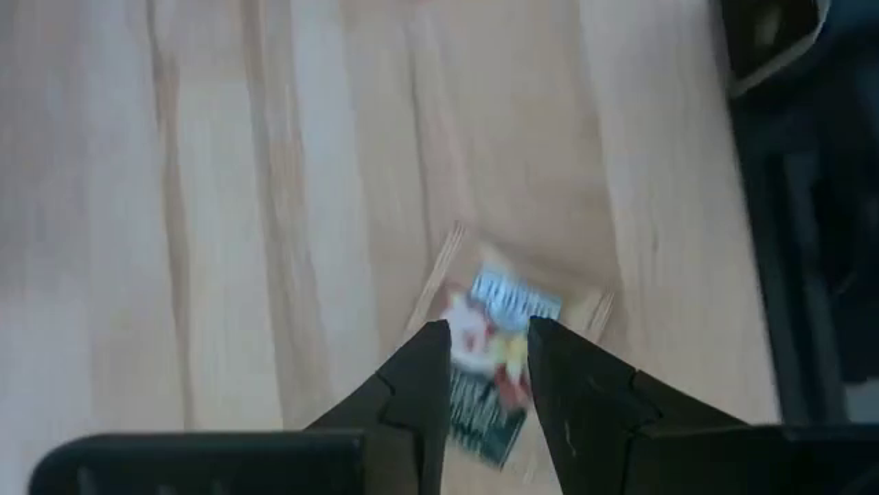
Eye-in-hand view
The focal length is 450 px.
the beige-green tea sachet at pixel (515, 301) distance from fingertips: 0.062 m.
